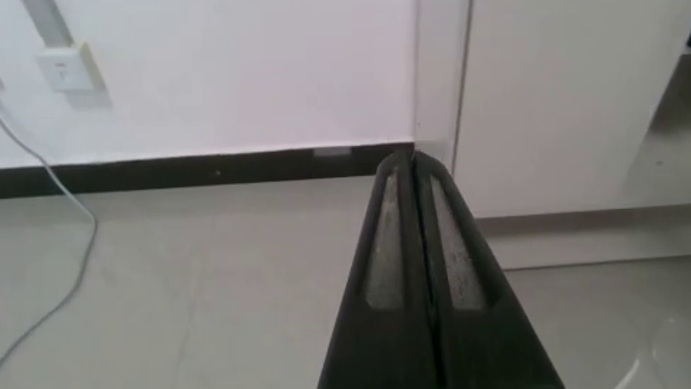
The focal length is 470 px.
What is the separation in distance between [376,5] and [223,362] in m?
0.523

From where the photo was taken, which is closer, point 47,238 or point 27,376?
point 27,376

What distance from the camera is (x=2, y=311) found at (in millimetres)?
682

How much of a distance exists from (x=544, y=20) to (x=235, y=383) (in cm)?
53.3

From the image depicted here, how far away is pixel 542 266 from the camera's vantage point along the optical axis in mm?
687

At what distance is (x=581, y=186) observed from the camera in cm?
57.0

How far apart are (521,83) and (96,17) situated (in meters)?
0.570

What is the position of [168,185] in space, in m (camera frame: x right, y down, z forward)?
(-0.308, -0.016, 0.832)

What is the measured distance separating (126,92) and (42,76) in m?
0.115

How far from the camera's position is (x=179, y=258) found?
729mm

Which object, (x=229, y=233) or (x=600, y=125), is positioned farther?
(x=229, y=233)

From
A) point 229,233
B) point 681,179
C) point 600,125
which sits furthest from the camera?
point 229,233

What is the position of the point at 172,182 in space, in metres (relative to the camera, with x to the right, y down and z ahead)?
(-0.300, -0.021, 0.829)

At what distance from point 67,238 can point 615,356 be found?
2.699 feet

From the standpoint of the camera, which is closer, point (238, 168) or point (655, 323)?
point (655, 323)

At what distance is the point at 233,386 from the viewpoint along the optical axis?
0.581m

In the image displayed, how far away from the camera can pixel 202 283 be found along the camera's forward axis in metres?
0.694

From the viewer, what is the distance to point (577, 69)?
46.1 centimetres

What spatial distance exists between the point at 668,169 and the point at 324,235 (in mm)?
513

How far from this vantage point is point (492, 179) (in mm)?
553

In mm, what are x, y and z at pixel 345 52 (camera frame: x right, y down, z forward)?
(0, -213, 700)

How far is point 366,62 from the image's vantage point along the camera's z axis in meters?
0.712

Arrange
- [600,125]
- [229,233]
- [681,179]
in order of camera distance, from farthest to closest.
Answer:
[229,233], [681,179], [600,125]
